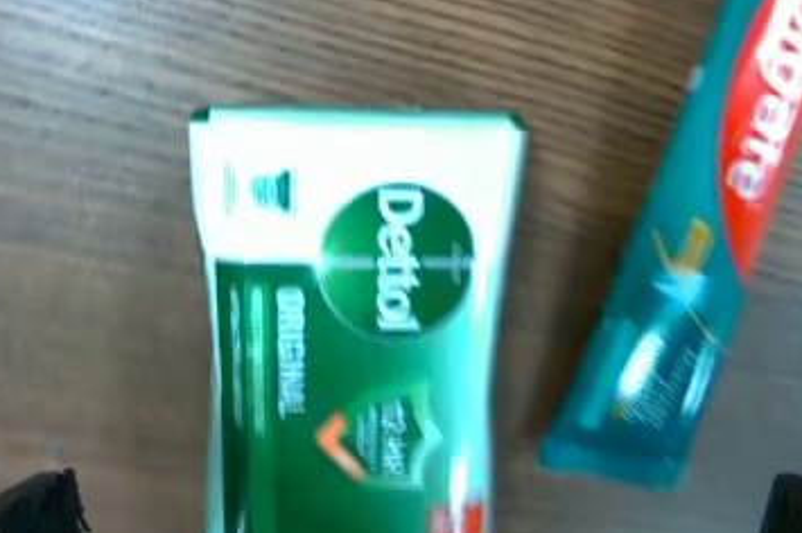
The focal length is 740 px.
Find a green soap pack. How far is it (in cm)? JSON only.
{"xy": [351, 199], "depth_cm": 12.5}
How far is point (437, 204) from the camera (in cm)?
12.7
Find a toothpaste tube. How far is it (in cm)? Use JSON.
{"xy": [622, 430], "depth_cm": 16.0}
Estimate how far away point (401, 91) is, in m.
0.15
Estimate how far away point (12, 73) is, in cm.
14.0
